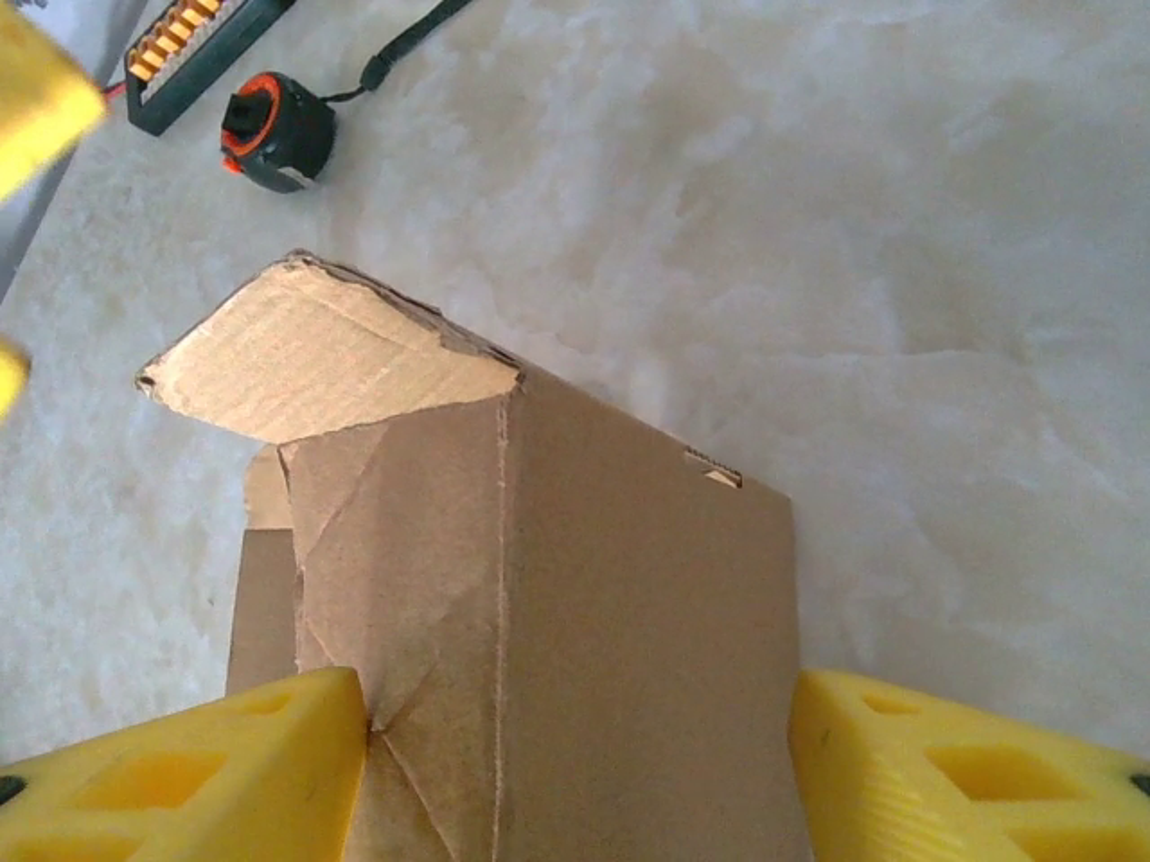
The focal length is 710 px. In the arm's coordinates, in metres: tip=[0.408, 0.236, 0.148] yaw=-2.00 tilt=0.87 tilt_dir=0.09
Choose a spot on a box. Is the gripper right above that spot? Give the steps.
Box: pixel (552, 591)
Going straight down, the gripper lands at: (580, 705)
Error right in the picture ≈ -0.001 m
Error up in the picture ≈ 0.014 m
Picture right, in the arm's axes = (cos(yaw), sin(yaw)) = (cos(-2.00), sin(-2.00)) = (-0.416, -0.909)
Picture up, in the arm's axes = (-sin(yaw), cos(yaw)) = (0.909, -0.416)
Move = error right * picture right + error up * picture up = -0.001 * (-0.416, -0.909) + 0.014 * (0.909, -0.416) = (0.013, -0.005) m
New position = tip + move = (0.408, 0.236) + (0.013, -0.005) = (0.421, 0.231) m
Length of the move = sqrt(0.013^2 + (-0.005)^2) = 0.014 m
Lined up (within 0.02 m)? 0.014 < 0.02, so yes
